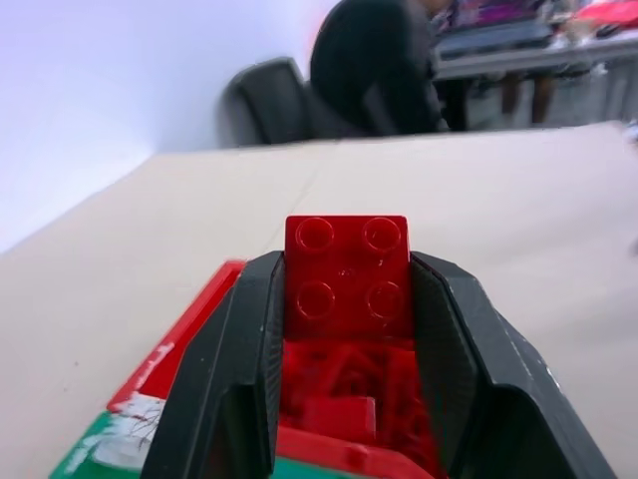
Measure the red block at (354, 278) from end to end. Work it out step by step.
Actual span ≈ 2.9 cm
Endpoints: (286, 278), (409, 278)
Span in pixels = 409 − 286 = 123 px
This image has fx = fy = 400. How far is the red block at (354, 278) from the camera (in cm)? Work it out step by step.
Depth = focal length × actual span ÷ span in pixels = 400 × 2.9 ÷ 123 = 9.4 cm
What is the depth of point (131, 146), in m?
0.73
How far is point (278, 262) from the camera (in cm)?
9.1
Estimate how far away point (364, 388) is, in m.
0.22
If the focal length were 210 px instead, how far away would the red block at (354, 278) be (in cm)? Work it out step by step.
Depth = focal length × actual span ÷ span in pixels = 210 × 2.9 ÷ 123 = 5.0 cm
